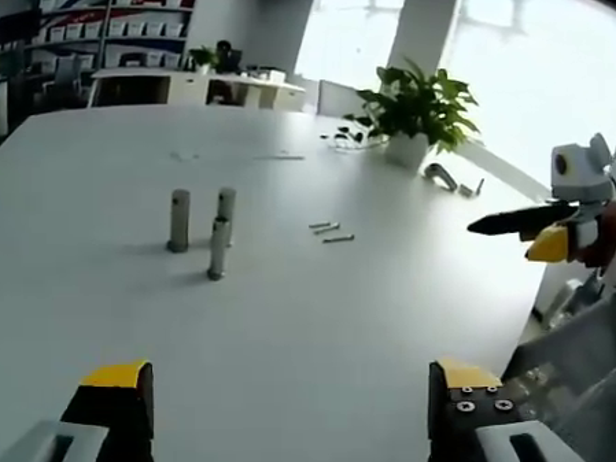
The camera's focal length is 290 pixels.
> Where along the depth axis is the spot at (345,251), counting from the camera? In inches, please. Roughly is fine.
Estimated at 15 in.
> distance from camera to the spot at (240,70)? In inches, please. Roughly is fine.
The camera is 132 in from the spot at (240,70).
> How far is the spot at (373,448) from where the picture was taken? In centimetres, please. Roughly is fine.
I'd estimate 16 cm.
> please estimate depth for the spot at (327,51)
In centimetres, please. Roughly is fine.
The camera is 343 cm from the spot at (327,51).
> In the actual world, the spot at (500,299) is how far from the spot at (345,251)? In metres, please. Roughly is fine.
About 0.27 m.
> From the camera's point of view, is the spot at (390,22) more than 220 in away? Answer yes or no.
no
